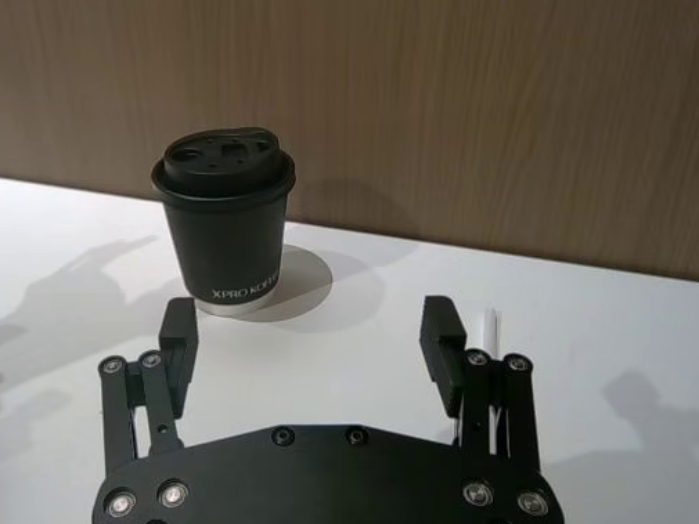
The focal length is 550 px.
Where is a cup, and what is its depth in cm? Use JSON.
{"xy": [222, 180], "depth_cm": 31.2}
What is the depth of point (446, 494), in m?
0.102
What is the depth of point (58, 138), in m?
0.522
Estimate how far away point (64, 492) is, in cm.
25.7
